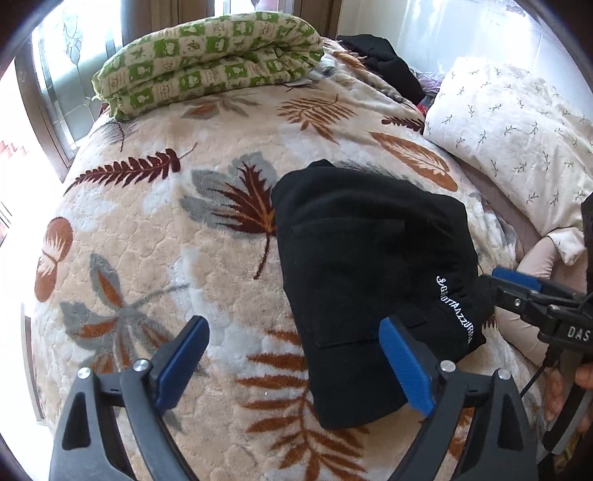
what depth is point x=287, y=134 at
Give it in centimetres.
around 28.1 cm
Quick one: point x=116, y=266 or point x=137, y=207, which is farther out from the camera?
point x=137, y=207
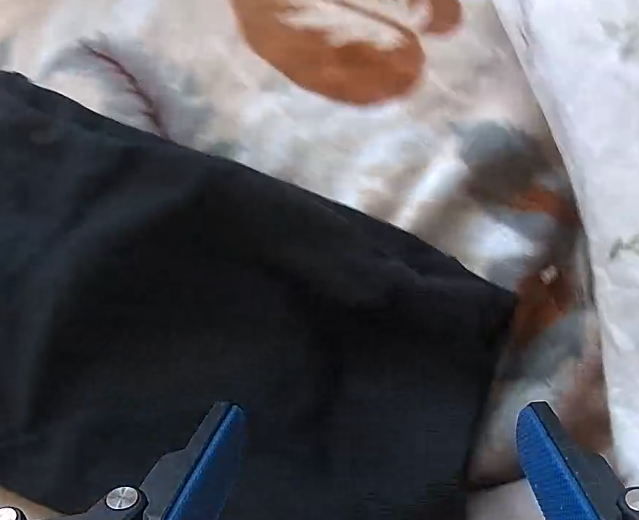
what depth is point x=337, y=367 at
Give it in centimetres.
around 15.6 cm
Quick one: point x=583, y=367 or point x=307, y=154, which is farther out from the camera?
point x=307, y=154
